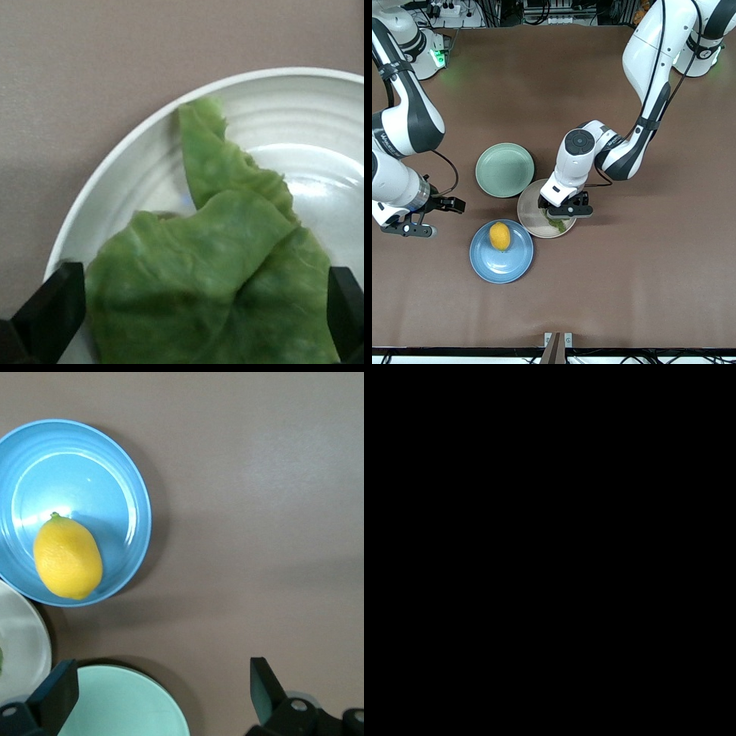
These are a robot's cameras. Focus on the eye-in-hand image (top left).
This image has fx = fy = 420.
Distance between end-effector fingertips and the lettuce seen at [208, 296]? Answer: 0.6 centimetres
